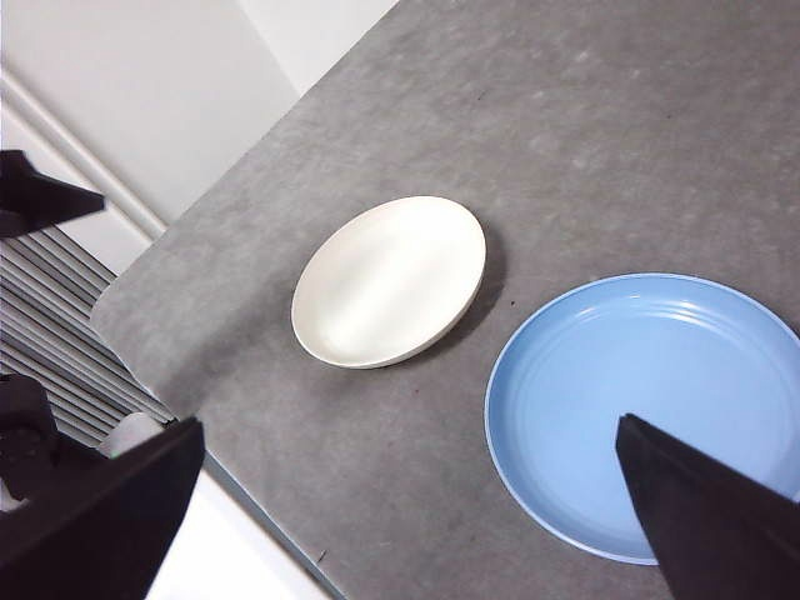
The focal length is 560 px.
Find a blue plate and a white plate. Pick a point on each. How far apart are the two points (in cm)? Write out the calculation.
Blue plate: pixel (650, 408), depth ≈ 37.1 cm
White plate: pixel (389, 279), depth ≈ 55.0 cm
Offset across the image ≈ 20.0 cm
Depth offset = 55.0 - 37.1 = 17.9 cm
Straight-line distance = √(offset across the image² + depth offset²) = √(20.0² + 17.9²) = 26.8 cm
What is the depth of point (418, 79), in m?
0.755
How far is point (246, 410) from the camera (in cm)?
52.9
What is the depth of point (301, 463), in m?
0.468
